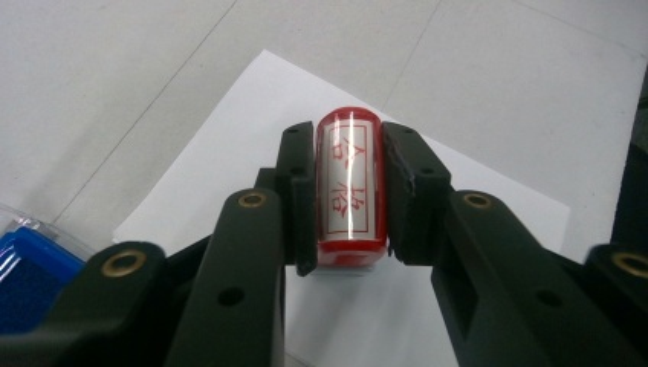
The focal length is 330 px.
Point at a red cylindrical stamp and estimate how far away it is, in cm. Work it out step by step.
Position in the image: (352, 225)
Endpoints: (349, 107), (352, 265)
Apparent size = √((352 - 349)² + (265 - 107)²) = 158 px
Real size ≈ 5.2 cm
Depth = focal length × real size / apparent size = 330 × 5.2 / 158 = 10.9 cm
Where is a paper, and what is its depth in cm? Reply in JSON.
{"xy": [366, 320], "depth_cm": 12.0}
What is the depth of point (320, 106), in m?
0.15
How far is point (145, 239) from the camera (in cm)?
12.4
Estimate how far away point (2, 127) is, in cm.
13.8
